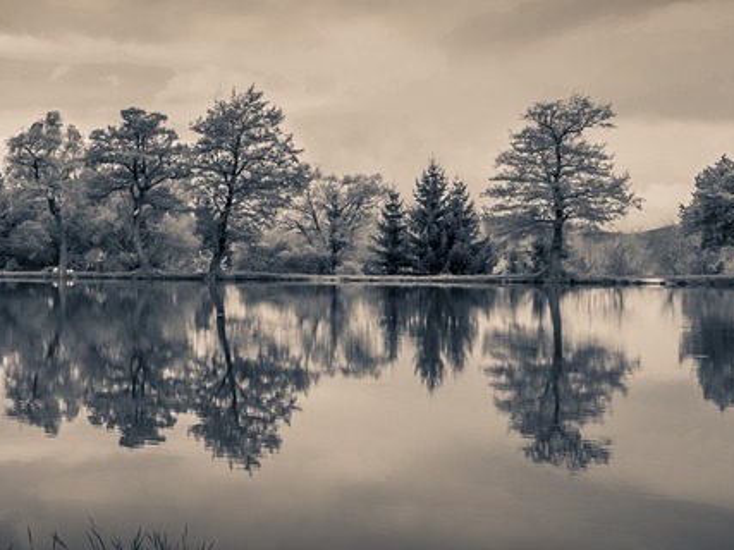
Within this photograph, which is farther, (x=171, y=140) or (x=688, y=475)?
(x=171, y=140)

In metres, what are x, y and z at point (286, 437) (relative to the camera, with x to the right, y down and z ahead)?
(-0.67, 1.33, 8.71)

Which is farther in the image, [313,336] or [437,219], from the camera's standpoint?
[437,219]

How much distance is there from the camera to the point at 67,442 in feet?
27.6

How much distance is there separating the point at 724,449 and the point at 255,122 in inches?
1947

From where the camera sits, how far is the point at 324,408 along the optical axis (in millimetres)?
10423

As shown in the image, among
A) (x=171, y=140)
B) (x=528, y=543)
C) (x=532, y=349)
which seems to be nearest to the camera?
(x=528, y=543)

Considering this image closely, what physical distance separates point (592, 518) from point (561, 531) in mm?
360

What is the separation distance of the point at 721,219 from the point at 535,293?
1522 cm

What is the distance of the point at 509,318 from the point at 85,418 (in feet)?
51.8

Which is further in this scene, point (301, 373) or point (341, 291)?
point (341, 291)

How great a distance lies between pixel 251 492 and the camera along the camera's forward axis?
6630mm

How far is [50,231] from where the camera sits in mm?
61663

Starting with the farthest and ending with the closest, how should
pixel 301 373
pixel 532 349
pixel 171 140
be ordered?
pixel 171 140 → pixel 532 349 → pixel 301 373

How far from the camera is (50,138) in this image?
60.4 meters

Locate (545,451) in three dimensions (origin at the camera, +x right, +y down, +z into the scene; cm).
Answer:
(134, 132, 802)

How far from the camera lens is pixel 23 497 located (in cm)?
648

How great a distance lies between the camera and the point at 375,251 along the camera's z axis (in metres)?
58.9

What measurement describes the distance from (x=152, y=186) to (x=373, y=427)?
156 feet

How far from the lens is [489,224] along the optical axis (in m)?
56.5

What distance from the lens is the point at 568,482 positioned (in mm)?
6926

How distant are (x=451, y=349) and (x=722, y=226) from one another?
39072mm

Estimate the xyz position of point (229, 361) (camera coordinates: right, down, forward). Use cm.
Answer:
(-188, 118, 1442)
